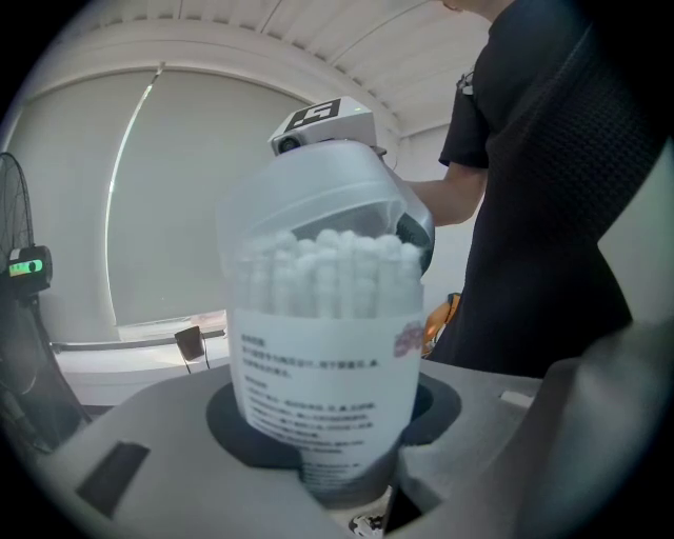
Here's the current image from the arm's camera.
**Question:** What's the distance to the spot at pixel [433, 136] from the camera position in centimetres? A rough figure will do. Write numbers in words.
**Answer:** One hundred sixty-three centimetres.

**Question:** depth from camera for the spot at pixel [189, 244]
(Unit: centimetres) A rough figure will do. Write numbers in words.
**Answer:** Eighty-three centimetres.

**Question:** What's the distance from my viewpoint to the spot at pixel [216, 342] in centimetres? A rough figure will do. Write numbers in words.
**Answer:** Ninety-five centimetres.

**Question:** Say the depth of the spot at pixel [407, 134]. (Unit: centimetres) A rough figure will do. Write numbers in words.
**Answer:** One hundred seventy-nine centimetres.

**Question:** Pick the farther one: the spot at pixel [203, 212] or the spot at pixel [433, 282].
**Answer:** The spot at pixel [433, 282].

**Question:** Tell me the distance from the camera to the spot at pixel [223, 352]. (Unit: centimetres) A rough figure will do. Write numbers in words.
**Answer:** Eighty-eight centimetres.

